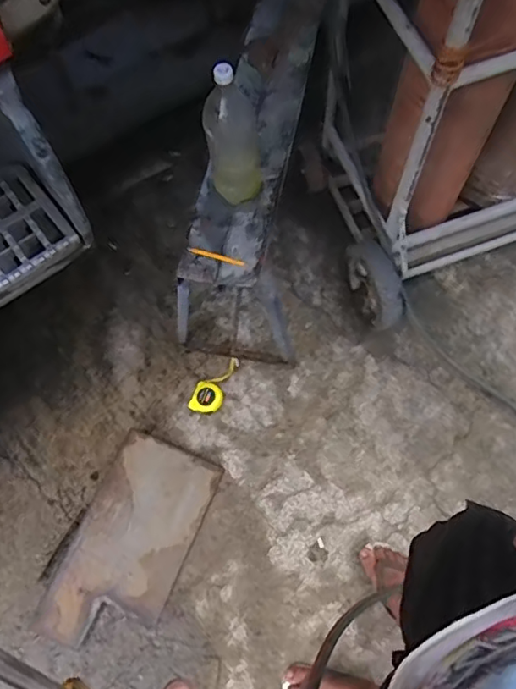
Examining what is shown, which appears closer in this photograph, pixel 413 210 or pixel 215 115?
pixel 215 115

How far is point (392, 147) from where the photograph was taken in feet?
4.293

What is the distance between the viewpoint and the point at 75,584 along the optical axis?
48.19 inches

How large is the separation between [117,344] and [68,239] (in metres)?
0.670

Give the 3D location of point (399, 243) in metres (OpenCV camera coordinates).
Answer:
(0.334, -0.238, 1.296)

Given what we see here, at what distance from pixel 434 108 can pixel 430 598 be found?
0.760 metres

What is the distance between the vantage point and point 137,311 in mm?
1525

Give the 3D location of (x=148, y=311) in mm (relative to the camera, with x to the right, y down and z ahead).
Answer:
(-304, -90, 1526)

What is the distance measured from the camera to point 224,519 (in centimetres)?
133.1

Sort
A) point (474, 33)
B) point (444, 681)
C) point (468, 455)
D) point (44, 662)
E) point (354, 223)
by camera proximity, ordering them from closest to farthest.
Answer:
point (444, 681), point (474, 33), point (44, 662), point (468, 455), point (354, 223)

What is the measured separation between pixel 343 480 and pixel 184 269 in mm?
652

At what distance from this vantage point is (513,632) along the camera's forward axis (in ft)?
1.195

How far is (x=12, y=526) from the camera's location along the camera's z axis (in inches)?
52.46

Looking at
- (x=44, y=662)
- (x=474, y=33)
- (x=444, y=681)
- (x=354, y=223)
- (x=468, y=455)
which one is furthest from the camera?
(x=354, y=223)

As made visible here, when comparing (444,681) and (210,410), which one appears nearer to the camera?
(444,681)

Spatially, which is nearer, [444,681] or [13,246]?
[444,681]

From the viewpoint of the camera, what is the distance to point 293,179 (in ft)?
5.064

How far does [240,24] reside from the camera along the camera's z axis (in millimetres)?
1719

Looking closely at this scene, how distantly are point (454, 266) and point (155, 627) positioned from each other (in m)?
1.183

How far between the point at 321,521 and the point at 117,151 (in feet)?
3.828

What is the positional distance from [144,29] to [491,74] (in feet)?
3.788

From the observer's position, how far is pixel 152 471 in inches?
52.74

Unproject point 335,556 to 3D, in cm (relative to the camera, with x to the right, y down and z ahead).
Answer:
(18.0, 49.4, 128.1)
